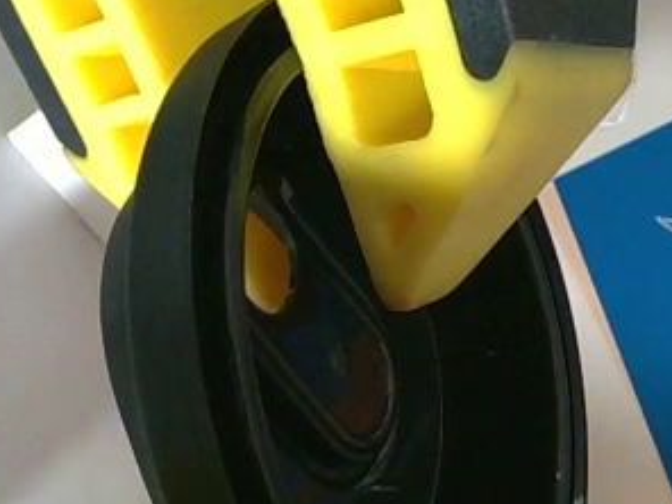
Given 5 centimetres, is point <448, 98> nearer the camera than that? No
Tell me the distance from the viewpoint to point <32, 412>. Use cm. It's roughly 37.8 centimetres from the lens.
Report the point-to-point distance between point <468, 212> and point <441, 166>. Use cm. Somewhere around 0.8 centimetres.
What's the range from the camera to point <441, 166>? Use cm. Estimated at 9.6 centimetres.
